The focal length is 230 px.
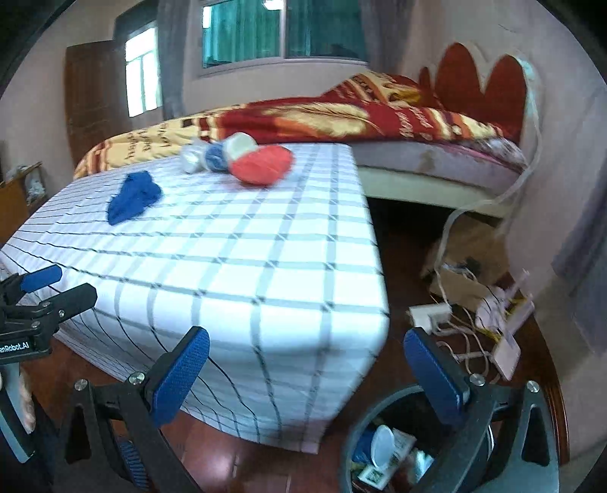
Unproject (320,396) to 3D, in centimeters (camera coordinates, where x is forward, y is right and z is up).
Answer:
(21.6, 1.4, -14.3)

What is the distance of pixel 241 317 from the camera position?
5.74 inches

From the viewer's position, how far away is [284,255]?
18.6 centimetres

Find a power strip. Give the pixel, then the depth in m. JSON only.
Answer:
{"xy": [431, 315], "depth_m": 0.589}

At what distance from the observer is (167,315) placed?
0.489 feet

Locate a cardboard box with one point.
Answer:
[467,273]

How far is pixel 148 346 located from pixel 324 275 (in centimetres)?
17.3

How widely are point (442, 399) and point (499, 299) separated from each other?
0.863 meters

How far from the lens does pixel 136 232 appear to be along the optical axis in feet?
0.767

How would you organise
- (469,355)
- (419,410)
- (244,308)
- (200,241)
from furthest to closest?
1. (469,355)
2. (419,410)
3. (200,241)
4. (244,308)

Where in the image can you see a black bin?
(383, 451)

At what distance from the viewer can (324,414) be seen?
0.882ft

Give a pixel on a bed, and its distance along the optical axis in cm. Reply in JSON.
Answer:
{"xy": [417, 121], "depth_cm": 52.5}

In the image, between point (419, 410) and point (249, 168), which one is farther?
point (419, 410)

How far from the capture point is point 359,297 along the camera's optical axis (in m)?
0.150

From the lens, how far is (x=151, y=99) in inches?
71.79

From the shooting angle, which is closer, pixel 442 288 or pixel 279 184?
pixel 279 184

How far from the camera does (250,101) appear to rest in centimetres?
167.4

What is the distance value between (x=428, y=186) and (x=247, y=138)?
565 mm

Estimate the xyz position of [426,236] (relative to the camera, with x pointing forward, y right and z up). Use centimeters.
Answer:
(98.9, 56.5, 11.8)

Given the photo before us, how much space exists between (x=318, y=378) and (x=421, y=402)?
0.238m
